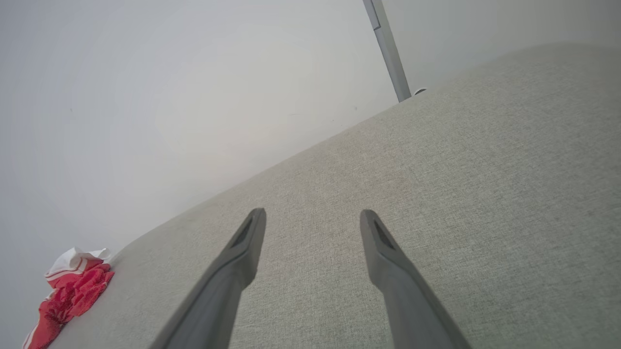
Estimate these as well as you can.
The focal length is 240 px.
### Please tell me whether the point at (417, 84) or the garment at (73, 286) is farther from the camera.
the point at (417, 84)

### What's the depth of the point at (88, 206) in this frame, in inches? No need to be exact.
31 inches

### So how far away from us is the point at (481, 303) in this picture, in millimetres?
143 millimetres

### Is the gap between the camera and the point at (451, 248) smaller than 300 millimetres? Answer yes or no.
yes

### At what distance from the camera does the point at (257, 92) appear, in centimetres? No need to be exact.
58 centimetres

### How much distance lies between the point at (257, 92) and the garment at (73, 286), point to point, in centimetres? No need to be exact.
57 centimetres

